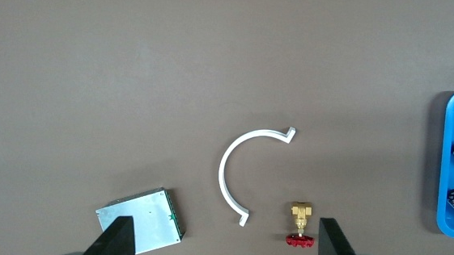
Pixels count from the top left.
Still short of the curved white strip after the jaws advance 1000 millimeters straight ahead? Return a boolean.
False
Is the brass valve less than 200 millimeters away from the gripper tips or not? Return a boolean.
False
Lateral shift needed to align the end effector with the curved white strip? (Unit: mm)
Right 79 millimeters.
